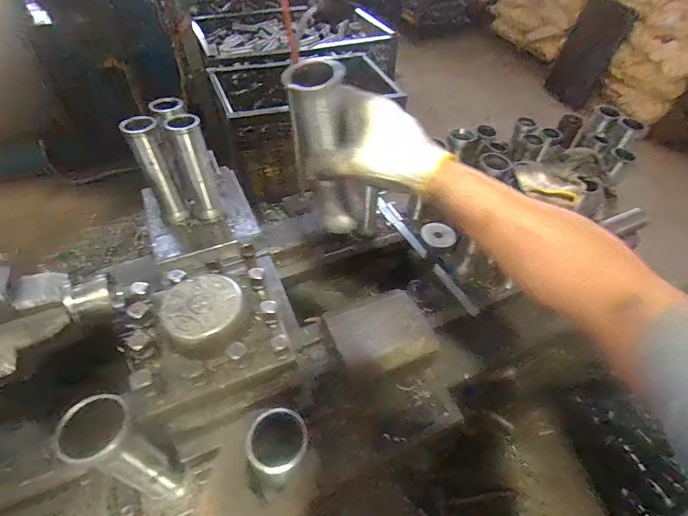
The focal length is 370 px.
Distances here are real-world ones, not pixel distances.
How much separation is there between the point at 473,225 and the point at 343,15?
2326 mm

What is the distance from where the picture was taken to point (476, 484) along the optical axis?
1.22 metres

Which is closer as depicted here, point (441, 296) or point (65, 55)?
point (441, 296)

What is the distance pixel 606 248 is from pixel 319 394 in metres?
0.41

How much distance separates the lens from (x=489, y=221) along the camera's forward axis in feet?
1.09

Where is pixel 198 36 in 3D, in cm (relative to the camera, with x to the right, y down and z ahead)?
(-71.9, -110.9, 188.2)

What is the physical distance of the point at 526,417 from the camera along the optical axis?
124.3 centimetres

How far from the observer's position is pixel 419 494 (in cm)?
119.4

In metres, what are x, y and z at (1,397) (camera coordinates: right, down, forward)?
(-0.602, 0.246, 0.693)

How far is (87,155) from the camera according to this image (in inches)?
85.13

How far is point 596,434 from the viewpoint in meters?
1.12

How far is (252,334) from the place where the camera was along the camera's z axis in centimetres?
41.7

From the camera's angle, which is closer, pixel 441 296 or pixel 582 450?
pixel 441 296

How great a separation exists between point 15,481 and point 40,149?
216.8 cm

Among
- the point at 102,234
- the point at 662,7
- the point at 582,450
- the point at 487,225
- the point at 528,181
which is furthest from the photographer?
the point at 662,7

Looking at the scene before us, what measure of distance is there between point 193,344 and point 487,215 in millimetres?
311

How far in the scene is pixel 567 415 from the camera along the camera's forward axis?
117.2 centimetres

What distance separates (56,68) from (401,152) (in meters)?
2.39

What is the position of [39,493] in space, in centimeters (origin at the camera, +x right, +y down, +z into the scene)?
(-40.3, 31.4, 52.1)

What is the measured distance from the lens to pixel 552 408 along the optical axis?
3.928ft

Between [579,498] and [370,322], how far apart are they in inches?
46.26

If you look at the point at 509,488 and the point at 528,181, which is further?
the point at 509,488

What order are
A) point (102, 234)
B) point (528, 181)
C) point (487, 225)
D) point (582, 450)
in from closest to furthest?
point (487, 225)
point (528, 181)
point (582, 450)
point (102, 234)
